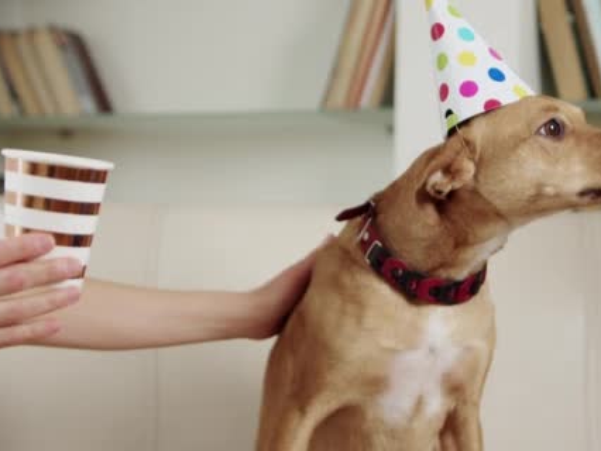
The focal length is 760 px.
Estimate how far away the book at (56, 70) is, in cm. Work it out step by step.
Edges: (39, 27), (72, 114)
Physical size ≈ 23.4 cm
Size in pixels = √((72 - 39)² + (114 - 27)²) = 93 px
Distance = focal length · physical size / size in pixels = 760 · 23.4 / 93 = 191.2 cm
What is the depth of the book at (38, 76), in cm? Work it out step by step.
Edges: (21, 30), (49, 113)
Physical size ≈ 22.5 cm
Size in pixels = √((49 - 21)² + (113 - 30)²) = 88 px
Distance = focal length · physical size / size in pixels = 760 · 22.5 / 88 = 194.3 cm
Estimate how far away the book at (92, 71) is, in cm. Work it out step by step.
Edges: (73, 31), (108, 113)
Physical size ≈ 22.9 cm
Size in pixels = √((108 - 73)² + (113 - 31)²) = 89 px
Distance = focal length · physical size / size in pixels = 760 · 22.9 / 89 = 195.6 cm
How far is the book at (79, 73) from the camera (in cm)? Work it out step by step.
Edges: (65, 28), (93, 112)
Physical size ≈ 22.6 cm
Size in pixels = √((93 - 65)² + (112 - 28)²) = 89 px
Distance = focal length · physical size / size in pixels = 760 · 22.6 / 89 = 193.0 cm
